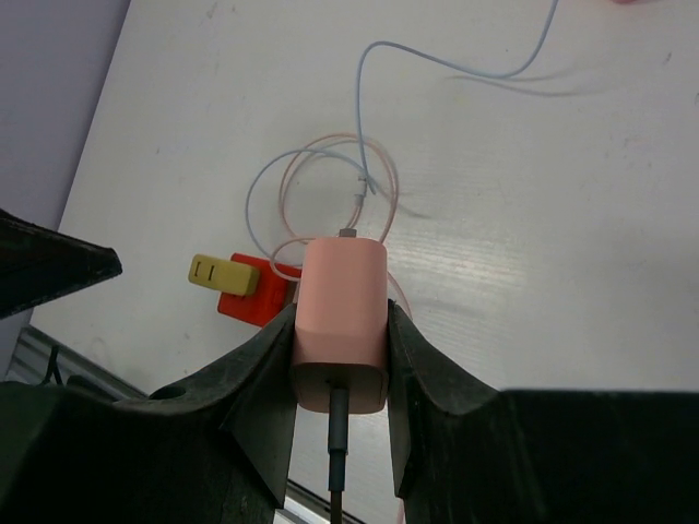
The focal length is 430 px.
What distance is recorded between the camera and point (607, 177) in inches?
12.06

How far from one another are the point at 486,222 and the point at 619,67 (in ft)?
0.489

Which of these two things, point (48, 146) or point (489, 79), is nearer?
point (489, 79)

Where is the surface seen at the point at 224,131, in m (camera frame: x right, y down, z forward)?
(-0.169, -0.163, 0.541)

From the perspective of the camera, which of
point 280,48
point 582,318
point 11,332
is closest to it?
point 582,318

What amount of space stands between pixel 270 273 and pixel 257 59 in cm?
31.3

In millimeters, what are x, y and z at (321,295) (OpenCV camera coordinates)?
(-10, 10, 119)

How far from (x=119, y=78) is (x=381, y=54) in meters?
0.518

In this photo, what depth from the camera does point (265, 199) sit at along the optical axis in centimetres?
47.9

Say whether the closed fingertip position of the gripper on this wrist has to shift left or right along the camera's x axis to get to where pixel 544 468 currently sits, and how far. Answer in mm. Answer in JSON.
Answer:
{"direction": "right", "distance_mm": 19}

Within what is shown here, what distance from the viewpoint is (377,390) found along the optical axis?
0.254 ft

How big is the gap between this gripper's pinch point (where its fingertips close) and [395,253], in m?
0.237

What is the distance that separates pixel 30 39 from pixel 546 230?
79.8 cm

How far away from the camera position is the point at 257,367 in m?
0.087

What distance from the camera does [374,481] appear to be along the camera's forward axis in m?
0.053

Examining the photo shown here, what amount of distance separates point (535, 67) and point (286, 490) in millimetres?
379

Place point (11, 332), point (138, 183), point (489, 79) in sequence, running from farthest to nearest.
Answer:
point (11, 332)
point (138, 183)
point (489, 79)

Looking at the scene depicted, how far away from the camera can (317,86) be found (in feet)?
1.549

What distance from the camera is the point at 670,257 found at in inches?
10.95

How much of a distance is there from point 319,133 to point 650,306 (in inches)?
13.26

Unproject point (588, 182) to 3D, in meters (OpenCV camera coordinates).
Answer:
(0.169, -0.057, 0.312)

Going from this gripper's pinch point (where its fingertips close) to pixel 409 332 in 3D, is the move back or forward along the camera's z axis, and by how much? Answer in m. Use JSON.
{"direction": "back", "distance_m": 0.039}

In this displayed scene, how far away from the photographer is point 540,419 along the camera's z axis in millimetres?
33

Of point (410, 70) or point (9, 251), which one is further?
point (410, 70)

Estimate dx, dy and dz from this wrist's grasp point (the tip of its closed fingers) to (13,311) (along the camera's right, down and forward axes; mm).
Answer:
(-189, 11, 89)

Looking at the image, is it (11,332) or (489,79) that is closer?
(489,79)

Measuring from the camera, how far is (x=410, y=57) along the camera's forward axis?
41.6cm
